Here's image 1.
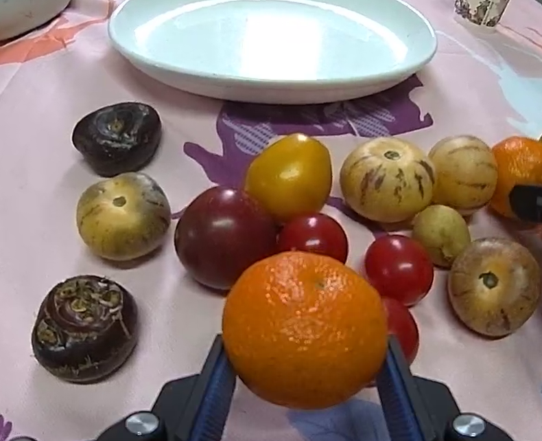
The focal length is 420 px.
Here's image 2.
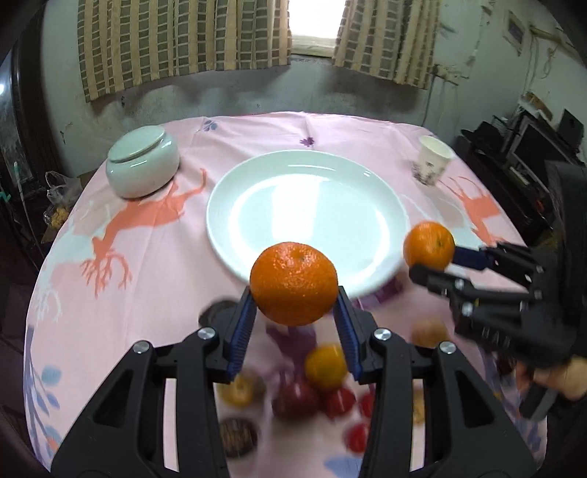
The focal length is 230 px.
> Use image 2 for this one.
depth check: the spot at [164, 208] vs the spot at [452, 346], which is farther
the spot at [164, 208]
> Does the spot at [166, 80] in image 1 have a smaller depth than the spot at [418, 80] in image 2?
yes
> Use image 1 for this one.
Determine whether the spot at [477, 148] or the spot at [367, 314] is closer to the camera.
the spot at [367, 314]
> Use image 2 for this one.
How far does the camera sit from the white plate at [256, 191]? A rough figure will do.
314 mm
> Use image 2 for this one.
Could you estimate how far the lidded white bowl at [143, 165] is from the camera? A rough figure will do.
274 mm
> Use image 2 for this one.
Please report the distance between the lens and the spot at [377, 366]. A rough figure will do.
65 mm
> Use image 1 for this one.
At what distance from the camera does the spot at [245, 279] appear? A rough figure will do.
109 mm
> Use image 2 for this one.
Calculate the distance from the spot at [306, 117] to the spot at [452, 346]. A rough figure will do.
541 mm
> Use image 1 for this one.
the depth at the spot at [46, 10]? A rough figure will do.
348 mm
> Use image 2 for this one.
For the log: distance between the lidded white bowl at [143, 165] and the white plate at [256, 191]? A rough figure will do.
183 mm
